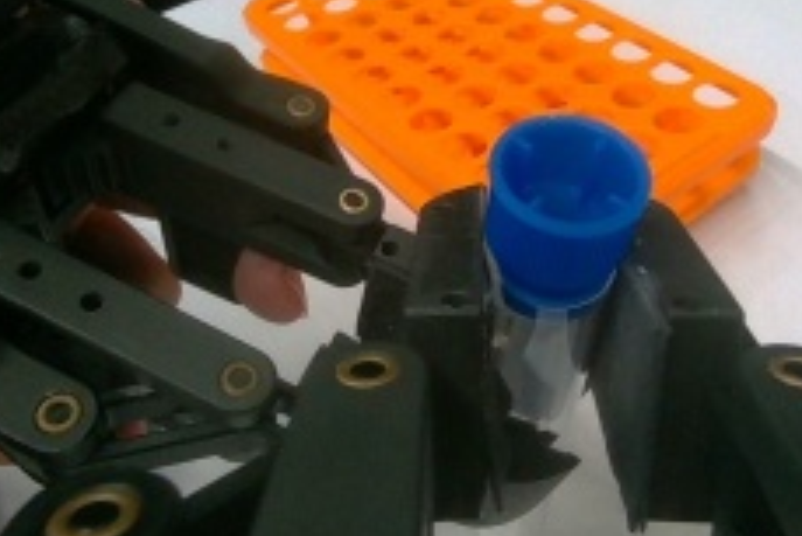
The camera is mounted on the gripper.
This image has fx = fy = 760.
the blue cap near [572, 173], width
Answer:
16 millimeters
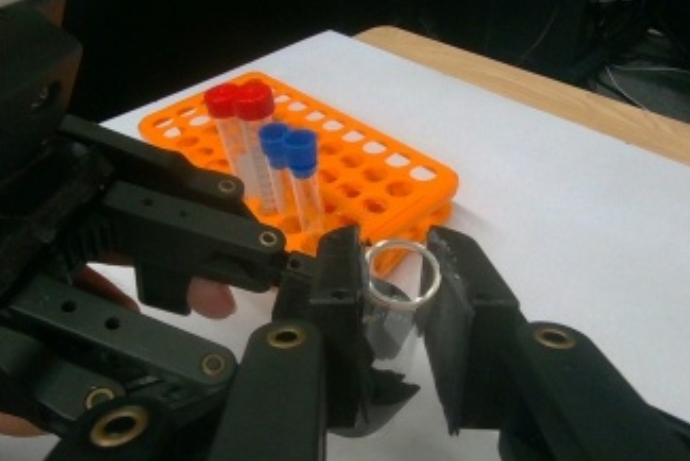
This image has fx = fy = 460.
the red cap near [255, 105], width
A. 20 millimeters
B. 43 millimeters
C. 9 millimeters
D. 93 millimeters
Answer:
A. 20 millimeters
